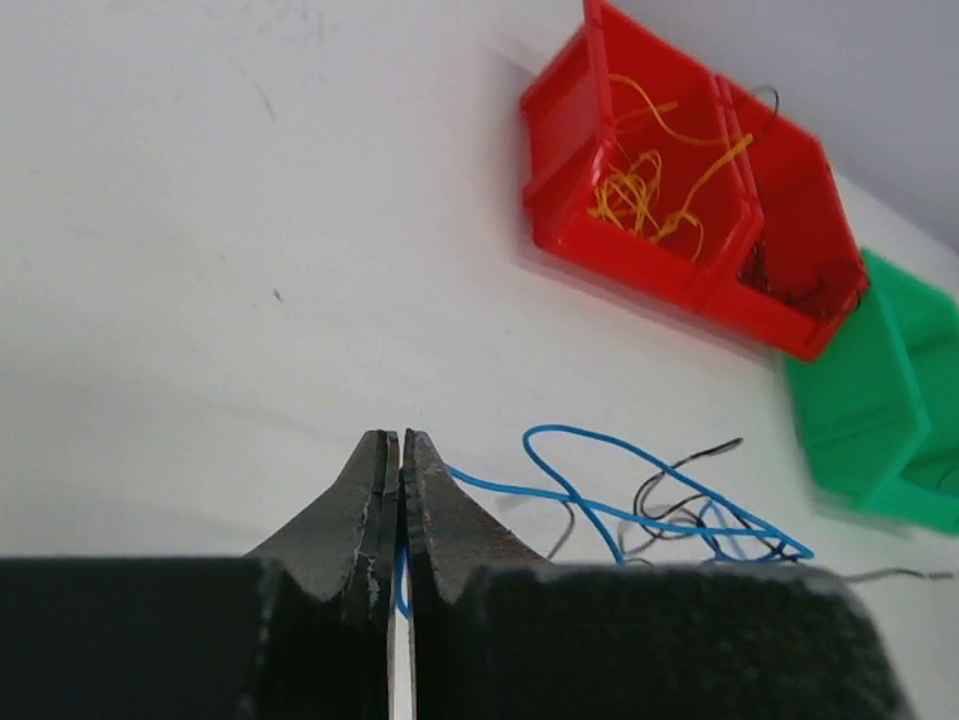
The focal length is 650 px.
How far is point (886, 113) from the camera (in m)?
0.68
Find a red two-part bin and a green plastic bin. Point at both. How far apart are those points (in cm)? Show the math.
Red two-part bin: pixel (576, 104), depth ≈ 41.2 cm
Green plastic bin: pixel (907, 441), depth ≈ 39.6 cm
Offset in the image plane ≈ 29.5 cm
Depth offset = 41.2 - 39.6 = 1.6 cm
Straight-line distance = √(offset in the image plane² + depth offset²) = √(29.5² + 1.6²) = 29.5 cm
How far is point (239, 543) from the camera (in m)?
0.26
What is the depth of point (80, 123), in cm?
31.3
